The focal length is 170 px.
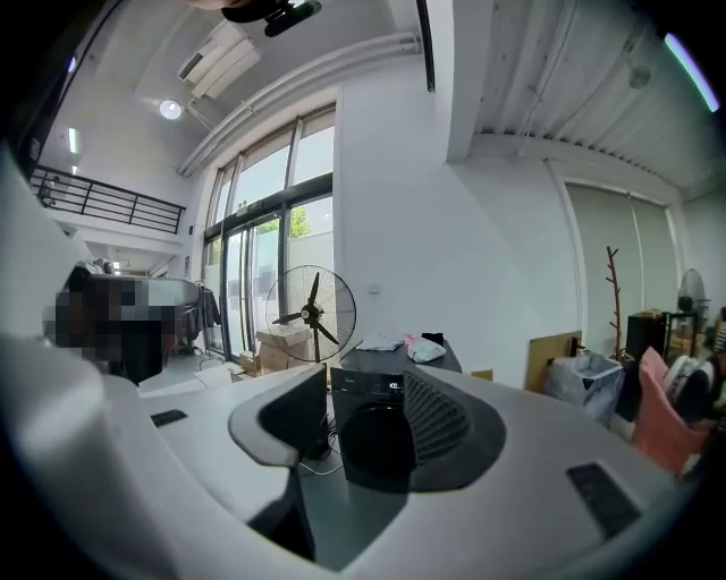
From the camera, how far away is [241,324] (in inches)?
109.33

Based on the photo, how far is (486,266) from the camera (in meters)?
1.381

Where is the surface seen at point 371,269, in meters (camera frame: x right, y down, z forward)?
(0.072, -0.169, 1.701)

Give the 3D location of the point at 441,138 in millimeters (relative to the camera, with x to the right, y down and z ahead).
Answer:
(799, -1522, 1353)

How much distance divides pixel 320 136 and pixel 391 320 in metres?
3.259

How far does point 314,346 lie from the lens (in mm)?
1594

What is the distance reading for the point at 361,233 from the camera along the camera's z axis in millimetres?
1736

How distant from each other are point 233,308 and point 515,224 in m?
4.526

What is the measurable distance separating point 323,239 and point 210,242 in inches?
140.75

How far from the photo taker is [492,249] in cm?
136.0

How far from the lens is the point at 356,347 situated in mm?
1177

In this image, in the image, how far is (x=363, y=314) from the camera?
1722 mm

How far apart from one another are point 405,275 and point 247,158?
4702 millimetres

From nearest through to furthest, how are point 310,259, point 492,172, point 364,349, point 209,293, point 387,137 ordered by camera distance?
point 364,349 < point 492,172 < point 387,137 < point 310,259 < point 209,293

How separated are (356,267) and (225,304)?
10.427 feet

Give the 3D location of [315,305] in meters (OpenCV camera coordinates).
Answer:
(-0.441, 0.177, 1.522)

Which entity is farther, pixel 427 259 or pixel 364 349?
pixel 427 259

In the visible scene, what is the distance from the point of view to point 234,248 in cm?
299.5

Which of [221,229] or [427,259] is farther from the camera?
[221,229]

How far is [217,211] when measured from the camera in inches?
136.12

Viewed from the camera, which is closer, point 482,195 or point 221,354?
point 482,195

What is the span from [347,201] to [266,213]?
1.808 meters

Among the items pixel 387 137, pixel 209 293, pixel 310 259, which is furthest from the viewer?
pixel 209 293
